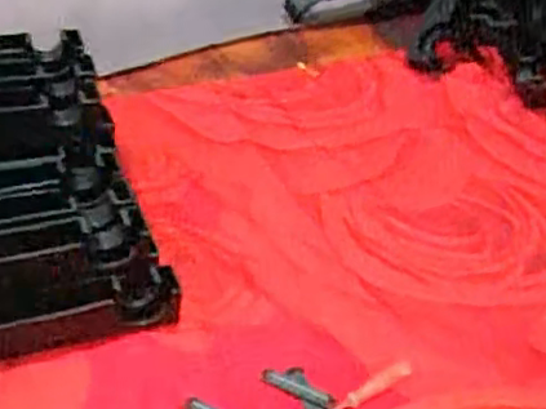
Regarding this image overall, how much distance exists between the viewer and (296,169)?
2.108 ft

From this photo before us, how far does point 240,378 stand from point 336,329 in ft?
0.249

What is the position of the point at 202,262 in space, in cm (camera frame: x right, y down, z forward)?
(-4.7, 3.8, 54.1)

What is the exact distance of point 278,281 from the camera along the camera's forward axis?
0.549 m

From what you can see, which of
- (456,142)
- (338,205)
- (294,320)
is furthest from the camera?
(456,142)

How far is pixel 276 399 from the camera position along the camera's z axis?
0.467 m

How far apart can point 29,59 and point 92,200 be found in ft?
0.379

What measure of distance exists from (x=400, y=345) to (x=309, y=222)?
0.126 meters

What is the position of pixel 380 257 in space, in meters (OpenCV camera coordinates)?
(0.074, 0.037, 0.580)

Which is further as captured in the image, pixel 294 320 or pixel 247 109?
pixel 247 109

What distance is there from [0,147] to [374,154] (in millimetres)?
301

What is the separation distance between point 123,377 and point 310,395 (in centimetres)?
10.7

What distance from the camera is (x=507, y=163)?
0.673 m

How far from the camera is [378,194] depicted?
0.627 m

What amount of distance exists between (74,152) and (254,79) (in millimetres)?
226

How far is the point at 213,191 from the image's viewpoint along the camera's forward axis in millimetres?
605

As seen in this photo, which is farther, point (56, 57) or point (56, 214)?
point (56, 57)

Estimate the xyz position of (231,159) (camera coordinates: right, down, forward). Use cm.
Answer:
(-3.3, -3.6, 64.1)

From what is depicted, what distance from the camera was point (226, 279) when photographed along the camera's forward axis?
0.535 m

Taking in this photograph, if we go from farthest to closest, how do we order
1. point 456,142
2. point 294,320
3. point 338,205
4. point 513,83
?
point 513,83 > point 456,142 > point 338,205 > point 294,320

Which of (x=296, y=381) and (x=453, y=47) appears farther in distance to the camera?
(x=453, y=47)

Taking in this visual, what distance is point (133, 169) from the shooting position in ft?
1.916

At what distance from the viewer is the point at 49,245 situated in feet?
1.505
